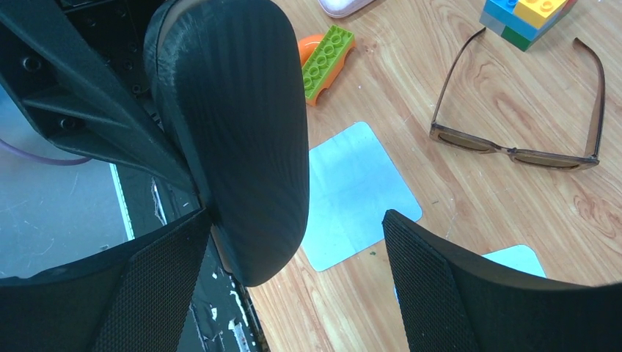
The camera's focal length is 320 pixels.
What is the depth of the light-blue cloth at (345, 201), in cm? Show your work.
Physical size ≈ 13.4 cm
Opposite edges: (316, 147), (370, 245)
Size in the image = √((370 - 316)² + (245 - 147)²) = 112 px
Distance = focal length × physical size / size in the image = 320 × 13.4 / 112 = 38.3 cm
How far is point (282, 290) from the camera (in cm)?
36.8
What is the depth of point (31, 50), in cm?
12.4
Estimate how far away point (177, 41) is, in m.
0.096
